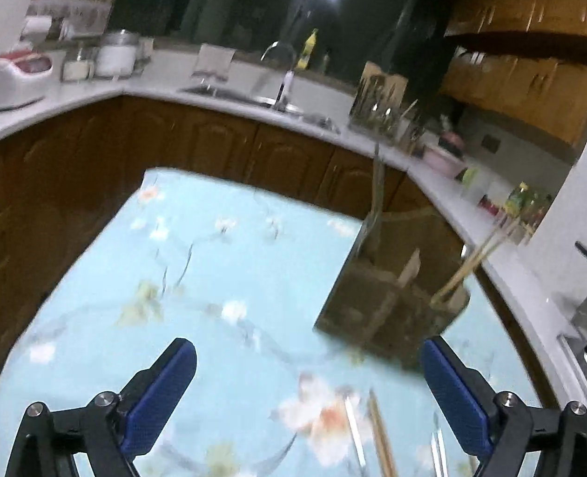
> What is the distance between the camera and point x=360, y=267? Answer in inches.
Approximately 11.6 in.
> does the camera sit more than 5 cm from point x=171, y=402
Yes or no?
Yes
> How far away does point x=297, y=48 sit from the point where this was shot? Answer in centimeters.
Roughly 155.2 cm from the viewpoint.
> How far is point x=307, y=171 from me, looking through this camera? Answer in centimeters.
Maybe 131.2 cm.
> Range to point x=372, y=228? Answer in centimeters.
About 28.0 cm from the camera.
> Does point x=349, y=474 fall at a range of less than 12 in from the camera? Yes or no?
Yes
